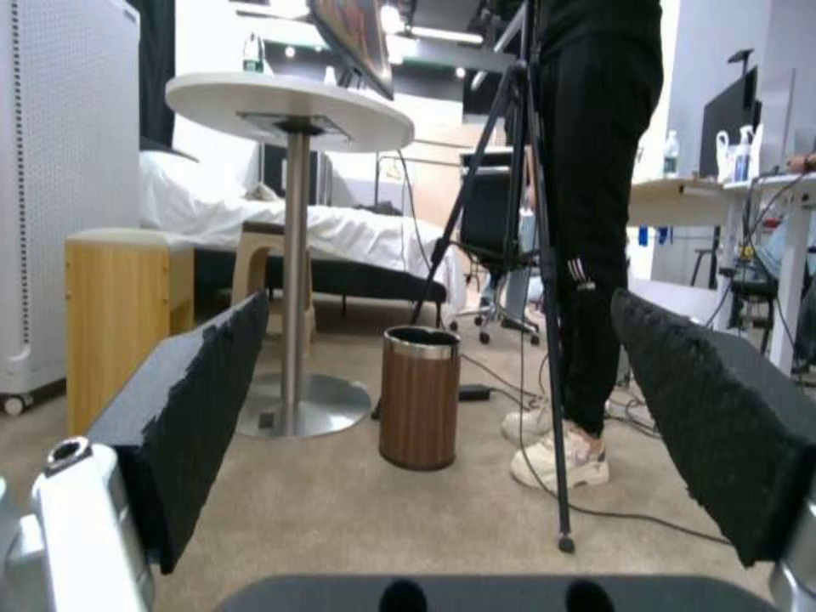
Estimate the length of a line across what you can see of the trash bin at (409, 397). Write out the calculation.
True size ~ 20.2 cm
Endpoints: (381, 396), (456, 400)
Size in pixels = sqrt((456 - 381)**2 + (400 - 396)**2) = 75 px
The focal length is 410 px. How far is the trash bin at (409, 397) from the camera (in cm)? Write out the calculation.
Distance = focal length * true size / size in pixels = 410 * 20.2 / 75 = 110.4 cm
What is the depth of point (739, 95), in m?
3.589
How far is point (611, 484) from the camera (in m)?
1.117
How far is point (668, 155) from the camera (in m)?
2.074
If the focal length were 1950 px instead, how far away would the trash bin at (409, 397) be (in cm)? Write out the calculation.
Distance = focal length * true size / size in pixels = 1950 * 20.2 / 75 = 525.2 cm
